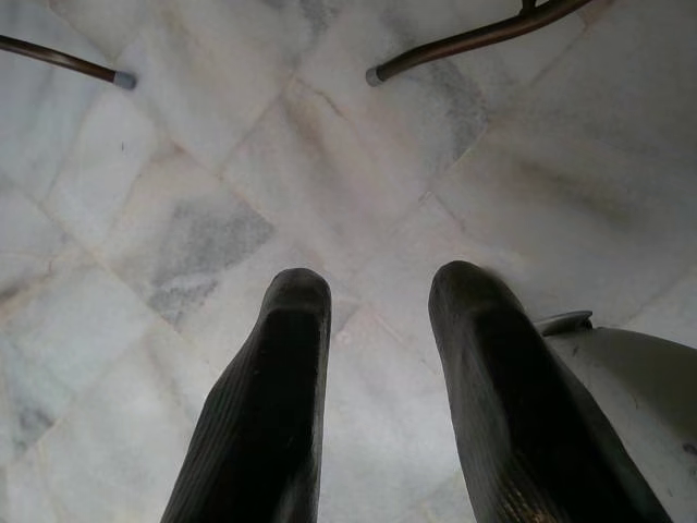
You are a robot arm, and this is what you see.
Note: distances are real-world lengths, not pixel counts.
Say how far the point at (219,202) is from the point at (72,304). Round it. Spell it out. Fourteen inches
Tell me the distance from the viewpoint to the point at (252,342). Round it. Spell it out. Three inches
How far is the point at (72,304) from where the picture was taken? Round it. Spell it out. Thirty-two inches
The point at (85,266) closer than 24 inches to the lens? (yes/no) No
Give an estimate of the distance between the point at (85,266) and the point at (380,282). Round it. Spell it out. Twenty-two inches
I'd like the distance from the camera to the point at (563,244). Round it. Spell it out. Twenty-five inches
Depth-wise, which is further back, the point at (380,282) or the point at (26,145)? The point at (26,145)
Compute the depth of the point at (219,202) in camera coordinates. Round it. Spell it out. Twenty-nine inches
